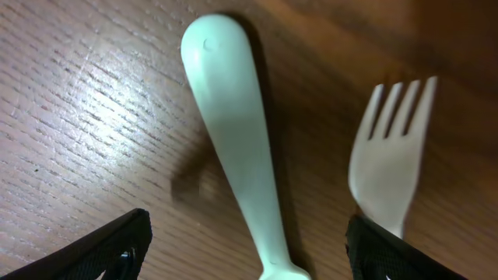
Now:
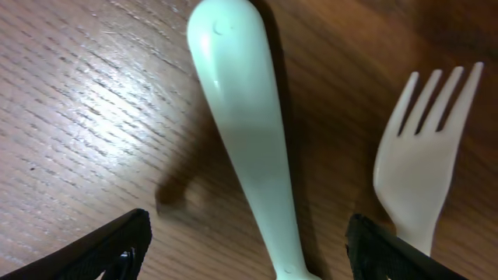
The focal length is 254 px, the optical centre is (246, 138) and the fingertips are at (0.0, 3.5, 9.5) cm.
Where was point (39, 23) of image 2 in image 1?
[46, 38]
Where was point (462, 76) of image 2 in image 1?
[419, 89]
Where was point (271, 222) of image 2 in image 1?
[257, 217]
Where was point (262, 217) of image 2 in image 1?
[249, 212]
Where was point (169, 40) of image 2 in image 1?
[164, 54]
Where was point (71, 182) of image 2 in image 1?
[73, 182]
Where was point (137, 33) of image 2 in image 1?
[135, 48]
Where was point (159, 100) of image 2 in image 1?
[155, 107]
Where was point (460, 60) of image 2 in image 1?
[417, 73]
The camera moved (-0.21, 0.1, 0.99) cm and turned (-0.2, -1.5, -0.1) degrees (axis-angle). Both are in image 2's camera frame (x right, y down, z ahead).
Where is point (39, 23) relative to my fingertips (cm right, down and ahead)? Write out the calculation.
In image 1: (46, 38)
Lens distortion: small
With the camera's turn undone = (46, 38) rotated by (0.2, 1.5, 0.1) degrees = (56, 39)
Disparity in x = 56 - 39 = 17 px
Pixels from centre = 56 - 246 = -190 px
Depth = (focal length * move right - pixels from centre * move ahead) / disparity = (254 * (-0.21) - (-190) * 0.99) / 17 = (-53.34 - (-188.1)) / 17 = 134.76 / 17 = 7.9 cm
Right of the camera ~ -6.6 cm
Down from the camera ~ -3.7 cm
Offset = (right, down, depth) - fingertips = (-6.6, -3.7, 7.9) - (0.0, 3.5, 9.5) = (-6.6, -7.2, -1.6) cm
Would closing now pinch that exact spot? no
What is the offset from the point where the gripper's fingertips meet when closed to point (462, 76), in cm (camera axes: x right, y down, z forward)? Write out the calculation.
In image 1: (419, 89)
Lens distortion: small
With the camera's turn undone = (419, 89) rotated by (0.2, 1.5, 0.1) degrees = (429, 87)
Disparity in x = 429 - 462 = -33 px
Pixels from centre = 429 - 246 = 183 px
Depth = (focal length * move right - pixels from centre * move ahead) / disparity = (254 * (-0.21) - 183 * 0.99) / (-33) = (-53.34 - 181.17) / (-33) = -234.51 / (-33) = 7.1 cm
Right of the camera = (x - centre x) * depth / focal length = (462 - 246) * 7.1 / 254 = 6.0 cm
Down from the camera = (y - centre y) * depth / focal length = (76 - 138) * 7.1 / 254 = -1.7 cm
Offset = (right, down, depth) - fingertips = (6.0, -1.7, 7.1) - (0.0, 3.5, 9.5) = (6.0, -5.2, -2.4) cm
Would closing now pinch that exact spot? no
